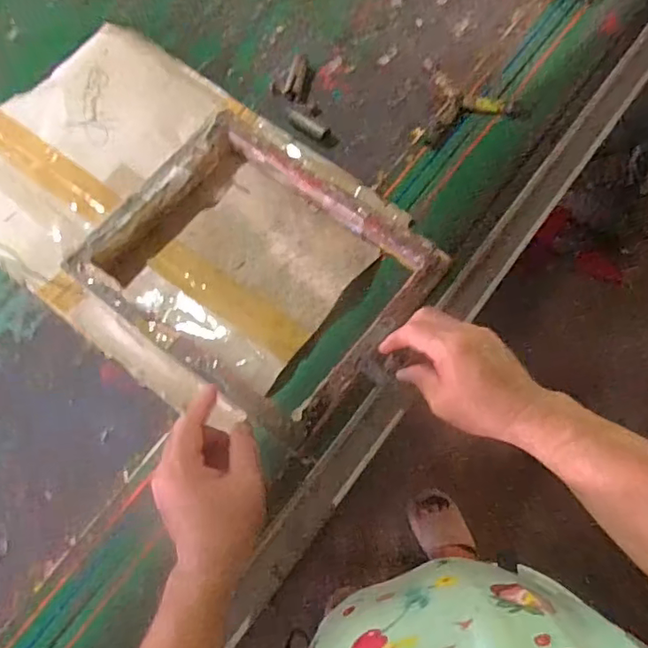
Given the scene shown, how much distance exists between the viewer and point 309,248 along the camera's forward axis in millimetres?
636

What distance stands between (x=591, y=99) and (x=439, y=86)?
195 millimetres

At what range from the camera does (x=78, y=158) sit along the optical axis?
28.11 inches

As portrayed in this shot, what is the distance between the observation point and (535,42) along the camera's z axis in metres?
0.763

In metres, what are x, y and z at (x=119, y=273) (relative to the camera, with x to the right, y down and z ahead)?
(-0.232, -0.054, 0.636)

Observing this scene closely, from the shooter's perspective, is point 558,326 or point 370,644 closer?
point 370,644

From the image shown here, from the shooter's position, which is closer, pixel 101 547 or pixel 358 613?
pixel 358 613

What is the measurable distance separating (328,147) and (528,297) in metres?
1.381

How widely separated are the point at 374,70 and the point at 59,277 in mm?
483

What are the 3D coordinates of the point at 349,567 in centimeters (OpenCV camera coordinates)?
(6.6, 63.3, 135.8)

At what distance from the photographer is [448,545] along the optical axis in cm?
134.2

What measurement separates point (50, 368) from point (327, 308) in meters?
0.317

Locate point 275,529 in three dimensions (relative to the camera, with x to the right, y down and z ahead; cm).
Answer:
(-4.9, 21.5, 54.8)

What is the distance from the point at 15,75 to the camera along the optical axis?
31.72 inches

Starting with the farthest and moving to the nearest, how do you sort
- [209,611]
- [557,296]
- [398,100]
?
[557,296], [398,100], [209,611]

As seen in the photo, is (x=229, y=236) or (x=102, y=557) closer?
(x=102, y=557)

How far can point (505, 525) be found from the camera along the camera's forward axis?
139.4cm

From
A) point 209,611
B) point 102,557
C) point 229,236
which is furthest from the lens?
point 229,236

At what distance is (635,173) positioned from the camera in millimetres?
1627

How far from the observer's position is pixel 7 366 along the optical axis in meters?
0.621

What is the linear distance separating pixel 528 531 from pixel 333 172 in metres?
1.131

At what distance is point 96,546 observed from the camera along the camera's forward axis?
534mm

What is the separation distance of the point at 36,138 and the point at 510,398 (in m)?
0.673
